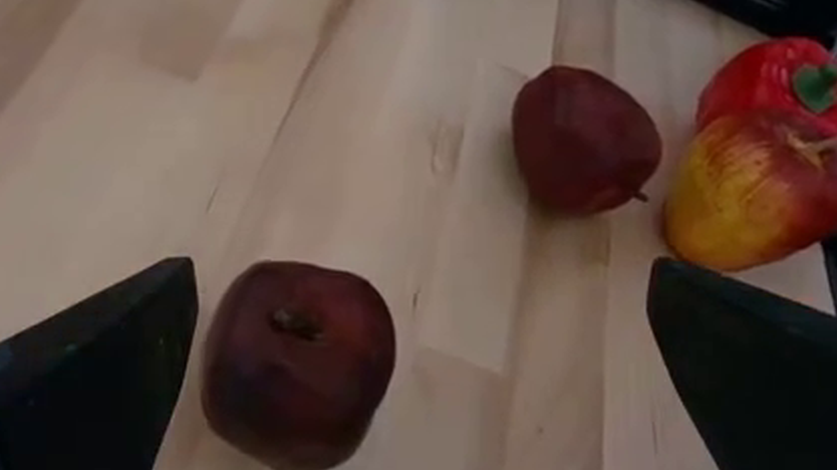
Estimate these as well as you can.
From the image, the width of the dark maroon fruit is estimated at 0.057 metres.
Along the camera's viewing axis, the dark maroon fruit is 0.187 metres out.
